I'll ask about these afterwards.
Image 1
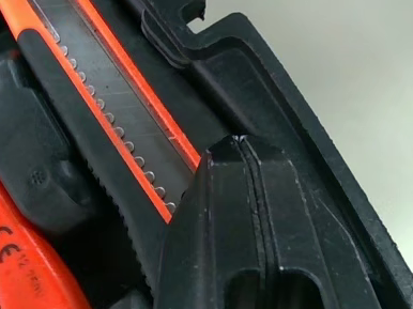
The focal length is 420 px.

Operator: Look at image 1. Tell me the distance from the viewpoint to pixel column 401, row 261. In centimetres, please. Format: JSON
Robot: {"answer_cm": 9}
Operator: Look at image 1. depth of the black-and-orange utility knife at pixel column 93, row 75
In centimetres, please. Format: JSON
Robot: {"answer_cm": 11}
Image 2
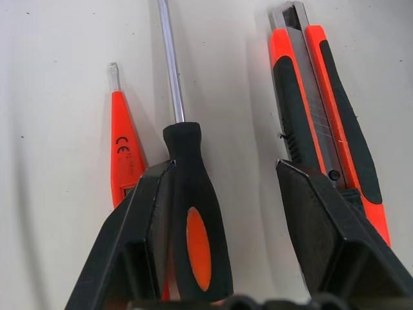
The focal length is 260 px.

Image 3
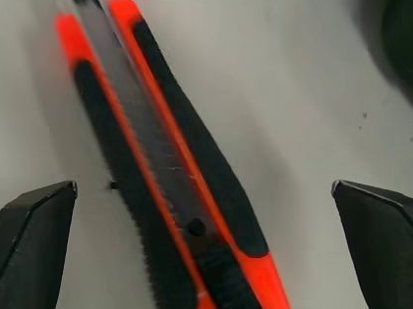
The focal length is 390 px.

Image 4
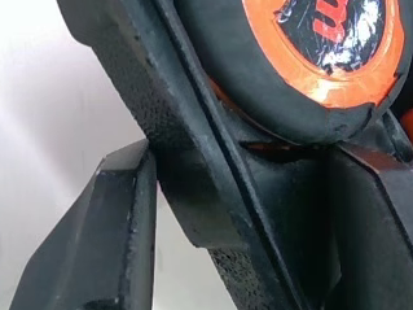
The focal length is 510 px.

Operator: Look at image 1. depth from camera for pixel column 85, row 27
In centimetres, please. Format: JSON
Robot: {"answer_cm": 11}
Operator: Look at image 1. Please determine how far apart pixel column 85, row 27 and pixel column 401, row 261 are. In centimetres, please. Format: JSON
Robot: {"answer_cm": 9}
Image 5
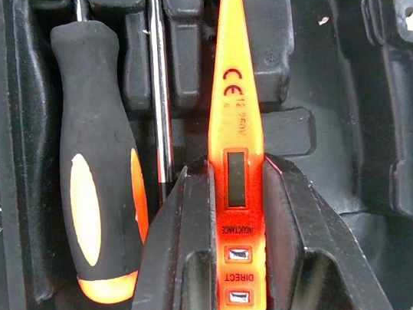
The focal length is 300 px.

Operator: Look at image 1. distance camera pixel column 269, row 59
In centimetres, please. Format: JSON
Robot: {"answer_cm": 10}
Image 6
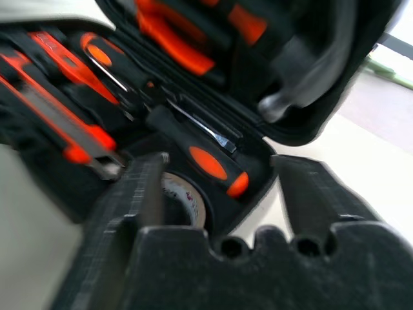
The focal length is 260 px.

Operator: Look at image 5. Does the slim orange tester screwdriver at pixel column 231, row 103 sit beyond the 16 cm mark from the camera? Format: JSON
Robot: {"answer": false}
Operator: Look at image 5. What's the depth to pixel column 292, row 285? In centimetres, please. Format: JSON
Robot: {"answer_cm": 6}
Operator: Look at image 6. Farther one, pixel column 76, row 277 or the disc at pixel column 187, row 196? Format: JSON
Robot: {"answer": "disc at pixel column 187, row 196"}
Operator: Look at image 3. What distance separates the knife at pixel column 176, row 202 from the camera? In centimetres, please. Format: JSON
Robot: {"answer_cm": 10}
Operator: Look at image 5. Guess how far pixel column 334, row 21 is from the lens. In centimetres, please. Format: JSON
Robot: {"answer_cm": 12}
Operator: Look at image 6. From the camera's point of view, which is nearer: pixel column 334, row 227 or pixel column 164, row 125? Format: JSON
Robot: {"answer": "pixel column 334, row 227"}
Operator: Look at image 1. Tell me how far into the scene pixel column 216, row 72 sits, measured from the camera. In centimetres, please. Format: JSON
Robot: {"answer_cm": 10}
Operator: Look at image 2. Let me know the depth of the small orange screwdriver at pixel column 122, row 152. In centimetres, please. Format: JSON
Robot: {"answer_cm": 11}
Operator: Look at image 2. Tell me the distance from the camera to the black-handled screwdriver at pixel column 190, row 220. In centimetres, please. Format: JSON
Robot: {"answer_cm": 10}
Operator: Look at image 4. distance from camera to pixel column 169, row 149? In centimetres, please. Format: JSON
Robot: {"answer_cm": 8}
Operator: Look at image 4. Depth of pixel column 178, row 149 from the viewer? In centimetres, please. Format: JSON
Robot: {"answer_cm": 8}
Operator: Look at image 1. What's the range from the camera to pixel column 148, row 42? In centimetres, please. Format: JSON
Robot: {"answer_cm": 11}
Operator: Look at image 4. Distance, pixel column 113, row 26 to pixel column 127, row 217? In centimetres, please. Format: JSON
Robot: {"answer_cm": 3}
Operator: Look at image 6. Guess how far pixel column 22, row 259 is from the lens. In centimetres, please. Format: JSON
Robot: {"answer_cm": 12}
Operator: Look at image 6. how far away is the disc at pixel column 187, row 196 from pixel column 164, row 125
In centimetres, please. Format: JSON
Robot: {"answer_cm": 6}
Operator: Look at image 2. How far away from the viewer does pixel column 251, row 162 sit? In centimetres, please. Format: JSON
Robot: {"answer_cm": 11}
